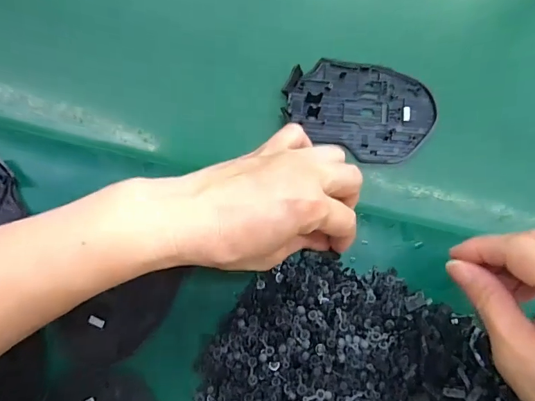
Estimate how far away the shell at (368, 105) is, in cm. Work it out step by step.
Opposite edges: (288, 77), (427, 136)
Real span ~ 11.5 cm
Span in pixels = sqrt((427 - 288)**2 + (136 - 77)**2) = 151 px
Focal length ~ 400 px
Distance from the camera = focal length * real span / span in pixels = 400 * 11.5 / 151 = 30.5 cm
